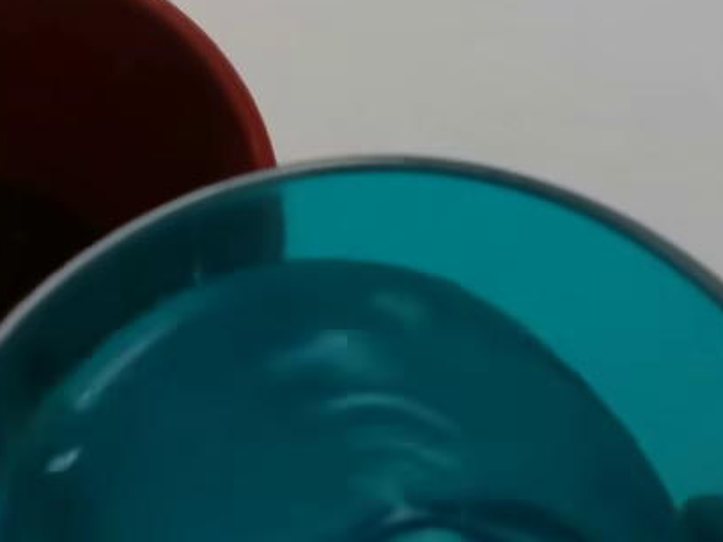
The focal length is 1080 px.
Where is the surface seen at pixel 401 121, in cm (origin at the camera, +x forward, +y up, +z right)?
(28.9, 4.0, 1.1)

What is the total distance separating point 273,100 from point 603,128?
99 mm

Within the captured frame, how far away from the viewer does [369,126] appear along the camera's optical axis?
286 millimetres

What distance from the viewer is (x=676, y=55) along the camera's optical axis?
32.3cm

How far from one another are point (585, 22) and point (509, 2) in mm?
25

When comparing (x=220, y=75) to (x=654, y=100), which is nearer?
(x=220, y=75)

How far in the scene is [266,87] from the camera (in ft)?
0.91

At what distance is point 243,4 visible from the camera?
0.28m

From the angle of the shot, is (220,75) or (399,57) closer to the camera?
(220,75)

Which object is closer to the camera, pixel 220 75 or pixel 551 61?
pixel 220 75

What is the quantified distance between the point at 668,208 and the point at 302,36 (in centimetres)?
11.8

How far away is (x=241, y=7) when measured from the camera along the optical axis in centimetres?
27.5

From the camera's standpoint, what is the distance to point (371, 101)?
0.942 feet

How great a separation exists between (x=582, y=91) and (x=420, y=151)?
57mm

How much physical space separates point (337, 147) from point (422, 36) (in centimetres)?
4.3

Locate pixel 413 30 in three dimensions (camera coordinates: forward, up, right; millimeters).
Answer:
(294, 66, 14)

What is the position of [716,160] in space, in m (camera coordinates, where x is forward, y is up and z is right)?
(0.324, 0.033, 0.106)

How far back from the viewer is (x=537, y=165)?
0.991 ft

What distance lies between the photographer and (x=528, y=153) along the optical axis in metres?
0.30

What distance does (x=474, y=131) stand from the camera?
297mm

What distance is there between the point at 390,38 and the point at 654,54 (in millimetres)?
84
